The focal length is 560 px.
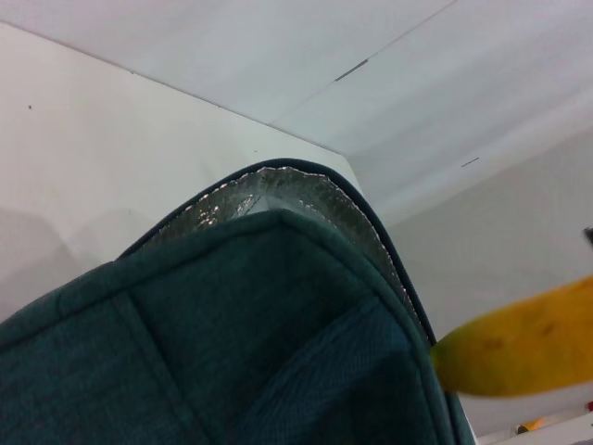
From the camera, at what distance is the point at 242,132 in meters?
0.639

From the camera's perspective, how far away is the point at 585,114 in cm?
133.8

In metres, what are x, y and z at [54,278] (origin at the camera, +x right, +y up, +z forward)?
(-0.138, -0.031, 0.334)

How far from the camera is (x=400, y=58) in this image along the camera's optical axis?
0.680 meters

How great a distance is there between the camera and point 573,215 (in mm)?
1566

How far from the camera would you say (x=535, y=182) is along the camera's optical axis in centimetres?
159.2

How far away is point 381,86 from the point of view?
0.730 meters

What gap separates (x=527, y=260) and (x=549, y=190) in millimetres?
204

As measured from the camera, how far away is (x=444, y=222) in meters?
1.687

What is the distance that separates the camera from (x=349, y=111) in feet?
2.512

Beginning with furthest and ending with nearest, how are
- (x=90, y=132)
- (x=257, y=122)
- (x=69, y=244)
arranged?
(x=257, y=122) > (x=90, y=132) > (x=69, y=244)

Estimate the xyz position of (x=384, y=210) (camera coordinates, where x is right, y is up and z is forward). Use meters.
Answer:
(0.240, 0.036, 1.451)

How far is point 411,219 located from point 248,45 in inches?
49.88

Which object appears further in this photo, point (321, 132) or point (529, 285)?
point (529, 285)

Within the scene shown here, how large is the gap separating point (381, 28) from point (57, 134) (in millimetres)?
357

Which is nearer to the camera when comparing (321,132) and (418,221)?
(321,132)

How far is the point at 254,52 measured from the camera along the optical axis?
21.40 inches

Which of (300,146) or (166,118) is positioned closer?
(166,118)

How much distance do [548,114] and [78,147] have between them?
1073 millimetres

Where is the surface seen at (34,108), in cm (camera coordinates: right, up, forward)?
(-17.1, 7.8, 38.2)

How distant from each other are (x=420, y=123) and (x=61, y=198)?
0.681 m

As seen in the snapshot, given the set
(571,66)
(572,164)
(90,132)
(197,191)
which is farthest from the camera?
(572,164)

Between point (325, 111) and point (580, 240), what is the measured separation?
113.5cm
